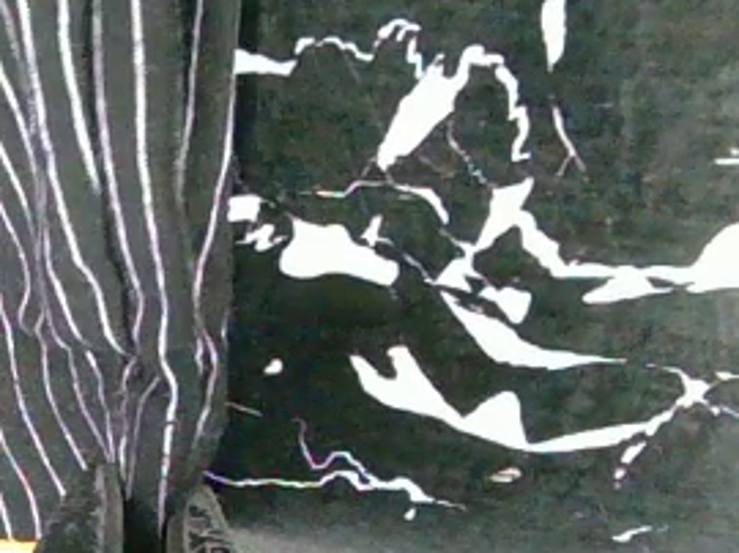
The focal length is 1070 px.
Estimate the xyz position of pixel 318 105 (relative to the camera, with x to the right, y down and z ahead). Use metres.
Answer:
(-0.006, -0.020, 0.127)

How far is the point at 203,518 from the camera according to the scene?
13.2 cm

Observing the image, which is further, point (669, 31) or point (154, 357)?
point (154, 357)

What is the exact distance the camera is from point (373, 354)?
0.135 metres

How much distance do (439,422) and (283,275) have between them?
0.027m

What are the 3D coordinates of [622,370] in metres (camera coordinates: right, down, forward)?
(0.028, 0.011, 0.127)

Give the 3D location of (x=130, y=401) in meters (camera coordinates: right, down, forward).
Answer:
(-0.033, 0.017, 0.143)

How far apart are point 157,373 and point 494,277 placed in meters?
0.046

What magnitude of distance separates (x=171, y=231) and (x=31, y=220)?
0.021 m

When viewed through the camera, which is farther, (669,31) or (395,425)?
(395,425)

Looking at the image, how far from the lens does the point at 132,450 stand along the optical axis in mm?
144

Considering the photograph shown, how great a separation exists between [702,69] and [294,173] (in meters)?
0.045

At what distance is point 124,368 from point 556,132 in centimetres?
6.3

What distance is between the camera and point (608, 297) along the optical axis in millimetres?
125

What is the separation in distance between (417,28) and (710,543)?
0.068m

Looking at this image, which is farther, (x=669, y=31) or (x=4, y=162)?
(x=4, y=162)

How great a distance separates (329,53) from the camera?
125mm

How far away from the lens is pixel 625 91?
118mm

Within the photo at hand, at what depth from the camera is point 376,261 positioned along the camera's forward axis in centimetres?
13.1

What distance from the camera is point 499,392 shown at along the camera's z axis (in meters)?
0.132

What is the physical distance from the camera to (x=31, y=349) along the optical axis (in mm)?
146
